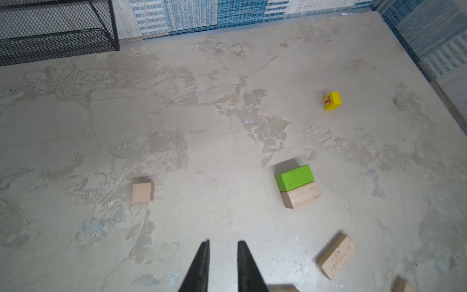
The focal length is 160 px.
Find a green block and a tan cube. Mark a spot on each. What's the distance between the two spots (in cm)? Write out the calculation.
Green block: at (299, 177), depth: about 30.3 cm
Tan cube: at (141, 189), depth: about 27.9 cm
Gap in the image plane: about 27.9 cm
Depth gap = 30.3 - 27.9 = 2.4 cm
Straight-line distance = sqrt(gap in the image plane^2 + depth gap^2) = sqrt(27.9^2 + 2.4^2) = 28.0 cm
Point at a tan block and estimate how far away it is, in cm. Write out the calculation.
Pixel: (331, 263)
Edge pixels: (323, 272), (351, 240)
Span in the image = sqrt((351 - 323)^2 + (272 - 240)^2) = 43 px
Actual span: about 7.6 cm
Distance from the camera = focal length * actual span / span in the image = 160 * 7.6 / 43 = 28.3 cm
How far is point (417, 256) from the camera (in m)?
0.31
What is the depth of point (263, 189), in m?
0.32
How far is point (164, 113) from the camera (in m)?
0.34
